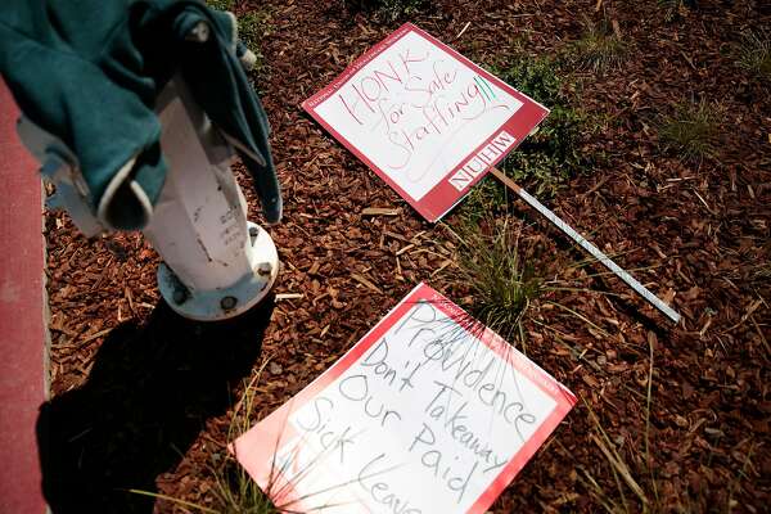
Relative to the camera, the wooden sign post seen at (437, 126) sits at a depth of 176cm.
From the lens, the wooden stake seen at (587, 246) is about 160cm away.
The z-distance from the camera to the white fire hydrant seen at (183, 212) is 124cm.
Of the surface at (405, 80) and the surface at (121, 103), the one nearer the lens is the surface at (121, 103).
The picture puts the surface at (503, 61) at a depth of 188cm.
